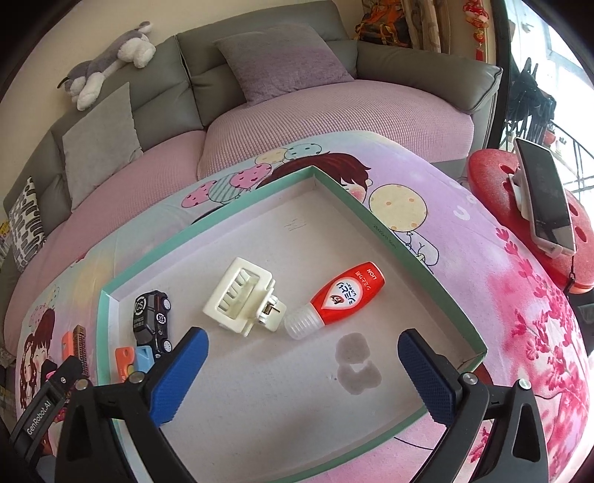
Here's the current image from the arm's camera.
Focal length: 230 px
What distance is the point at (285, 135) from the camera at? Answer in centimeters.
40.7 centimeters from the camera.
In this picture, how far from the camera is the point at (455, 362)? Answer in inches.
4.8 inches from the camera.
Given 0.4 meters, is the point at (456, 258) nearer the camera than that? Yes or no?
Yes
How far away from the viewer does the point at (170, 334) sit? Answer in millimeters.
177 millimeters or so.
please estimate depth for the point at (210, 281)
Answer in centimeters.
I'd say 20.2 centimeters.
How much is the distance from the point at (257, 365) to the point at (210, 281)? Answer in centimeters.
Straight line: 9.3 centimeters.
